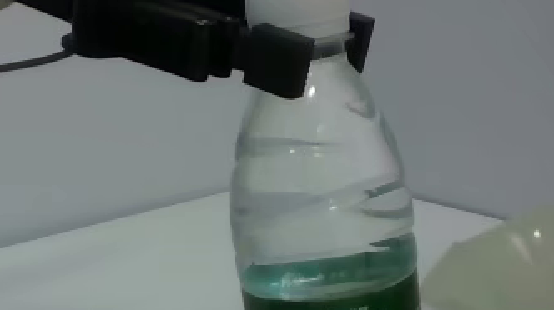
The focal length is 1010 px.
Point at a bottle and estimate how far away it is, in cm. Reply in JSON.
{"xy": [322, 210], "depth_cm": 32.3}
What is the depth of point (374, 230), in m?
0.32
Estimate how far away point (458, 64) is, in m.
0.70
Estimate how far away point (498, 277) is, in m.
0.47
